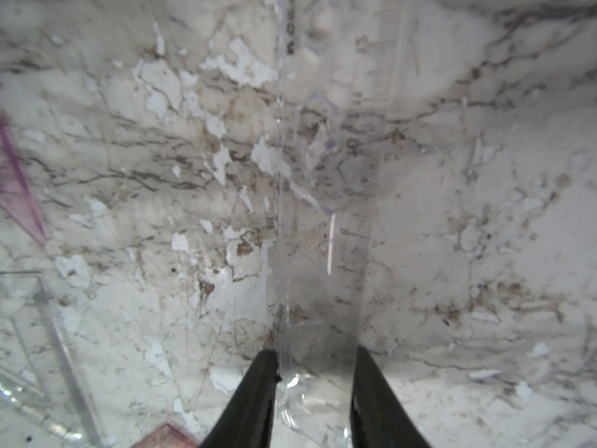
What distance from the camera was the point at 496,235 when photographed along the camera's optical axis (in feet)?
0.26

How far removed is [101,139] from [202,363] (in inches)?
3.13

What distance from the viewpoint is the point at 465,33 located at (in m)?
0.06

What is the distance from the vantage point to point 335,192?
0.252 feet

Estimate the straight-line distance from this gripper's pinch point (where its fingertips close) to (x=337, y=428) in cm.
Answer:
3.6

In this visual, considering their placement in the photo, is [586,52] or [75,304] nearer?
[586,52]

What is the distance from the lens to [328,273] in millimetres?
85

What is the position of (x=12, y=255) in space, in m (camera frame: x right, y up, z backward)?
(-0.094, -0.010, -0.085)

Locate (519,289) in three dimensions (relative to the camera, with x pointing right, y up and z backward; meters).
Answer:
(0.078, -0.022, -0.086)

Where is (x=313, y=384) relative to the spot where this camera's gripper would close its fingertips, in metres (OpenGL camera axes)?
(0.003, -0.010, -0.005)

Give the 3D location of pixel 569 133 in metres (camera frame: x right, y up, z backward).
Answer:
(0.079, 0.024, -0.070)

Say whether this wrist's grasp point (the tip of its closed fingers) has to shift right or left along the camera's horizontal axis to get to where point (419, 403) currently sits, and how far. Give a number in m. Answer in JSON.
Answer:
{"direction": "right", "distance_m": 0.047}

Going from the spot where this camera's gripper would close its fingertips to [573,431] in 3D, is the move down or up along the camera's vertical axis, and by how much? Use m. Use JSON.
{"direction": "down", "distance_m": 0.035}

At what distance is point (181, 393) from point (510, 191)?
137 mm

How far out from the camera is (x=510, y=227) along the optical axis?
0.259ft

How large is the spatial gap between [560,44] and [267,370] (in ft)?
0.39

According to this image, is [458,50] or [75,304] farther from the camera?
[75,304]

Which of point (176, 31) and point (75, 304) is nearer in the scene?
point (176, 31)

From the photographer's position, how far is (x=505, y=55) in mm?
65

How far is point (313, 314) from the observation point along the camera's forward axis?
0.09 meters

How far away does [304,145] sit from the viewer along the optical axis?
0.240 ft

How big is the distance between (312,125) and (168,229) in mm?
54

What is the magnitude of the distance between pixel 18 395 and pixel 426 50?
185 millimetres

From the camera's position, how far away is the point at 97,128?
7.3 centimetres

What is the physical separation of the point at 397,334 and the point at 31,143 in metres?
0.13
